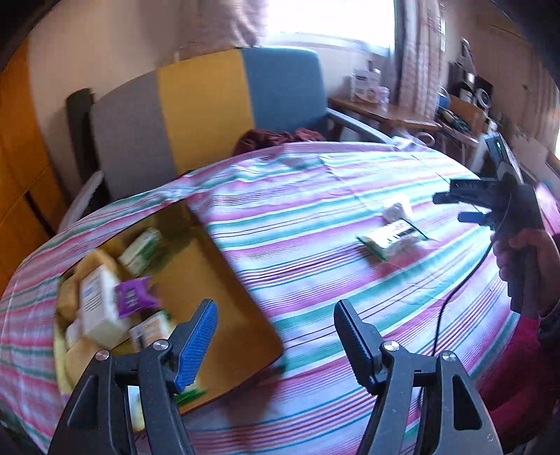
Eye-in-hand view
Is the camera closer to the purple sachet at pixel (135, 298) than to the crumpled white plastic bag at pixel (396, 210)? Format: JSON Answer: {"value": true}
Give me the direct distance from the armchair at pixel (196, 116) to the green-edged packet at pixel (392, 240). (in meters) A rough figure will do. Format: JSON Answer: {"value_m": 0.87}
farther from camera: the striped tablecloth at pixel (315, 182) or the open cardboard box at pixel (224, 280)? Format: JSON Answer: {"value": "striped tablecloth"}
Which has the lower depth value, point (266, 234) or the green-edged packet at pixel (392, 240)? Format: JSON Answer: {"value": "green-edged packet at pixel (392, 240)"}
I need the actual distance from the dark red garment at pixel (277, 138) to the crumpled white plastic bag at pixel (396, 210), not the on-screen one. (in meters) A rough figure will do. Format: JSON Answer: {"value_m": 0.47}
